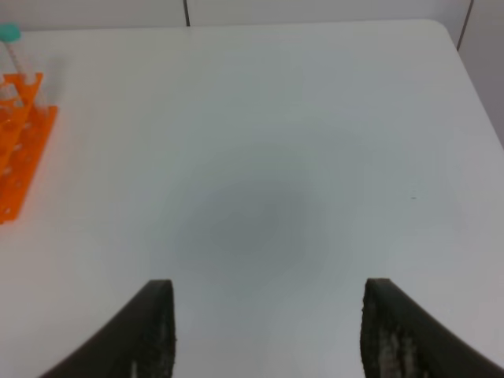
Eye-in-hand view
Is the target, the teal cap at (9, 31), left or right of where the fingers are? Easy: left.
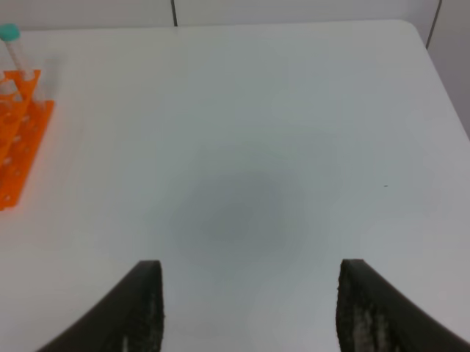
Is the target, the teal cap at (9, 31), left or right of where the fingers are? Easy: left.
